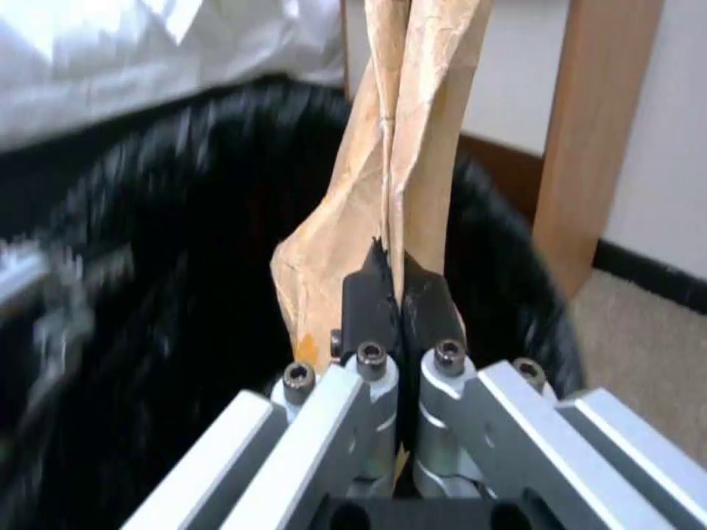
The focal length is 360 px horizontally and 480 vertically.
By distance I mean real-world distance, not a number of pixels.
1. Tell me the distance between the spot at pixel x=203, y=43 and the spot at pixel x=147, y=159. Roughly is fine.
38 cm
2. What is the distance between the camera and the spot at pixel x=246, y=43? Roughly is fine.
55 cm
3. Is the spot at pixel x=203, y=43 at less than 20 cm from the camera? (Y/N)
N
